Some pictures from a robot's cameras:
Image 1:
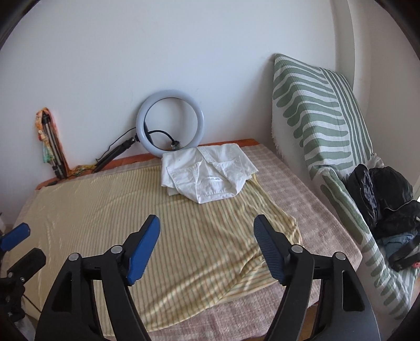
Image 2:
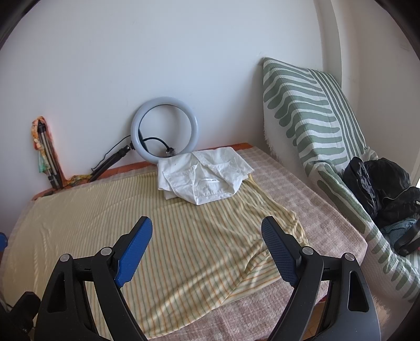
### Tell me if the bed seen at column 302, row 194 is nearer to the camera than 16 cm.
No.

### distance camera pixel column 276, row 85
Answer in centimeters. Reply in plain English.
About 51.7 cm from the camera.

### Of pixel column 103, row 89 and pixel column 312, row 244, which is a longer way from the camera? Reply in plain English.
Pixel column 103, row 89, it's more distant.

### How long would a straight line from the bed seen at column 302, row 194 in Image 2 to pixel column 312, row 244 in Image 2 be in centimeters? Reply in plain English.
Estimated: 16.5 cm.

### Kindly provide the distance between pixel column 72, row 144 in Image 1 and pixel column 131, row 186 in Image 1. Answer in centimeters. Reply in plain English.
I'd say 36.1 cm.

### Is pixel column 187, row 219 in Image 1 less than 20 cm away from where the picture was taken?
No.

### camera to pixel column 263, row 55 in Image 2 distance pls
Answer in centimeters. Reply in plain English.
That's 51.2 cm.

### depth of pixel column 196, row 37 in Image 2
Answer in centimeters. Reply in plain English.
I'd say 41.4 cm.

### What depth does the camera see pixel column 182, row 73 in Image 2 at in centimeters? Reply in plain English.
I'd say 48.3 cm.

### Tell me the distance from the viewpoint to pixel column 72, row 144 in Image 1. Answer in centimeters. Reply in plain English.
Looks like 46.9 cm.

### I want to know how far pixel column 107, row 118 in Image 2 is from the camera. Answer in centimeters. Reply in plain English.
Approximately 47.5 cm.

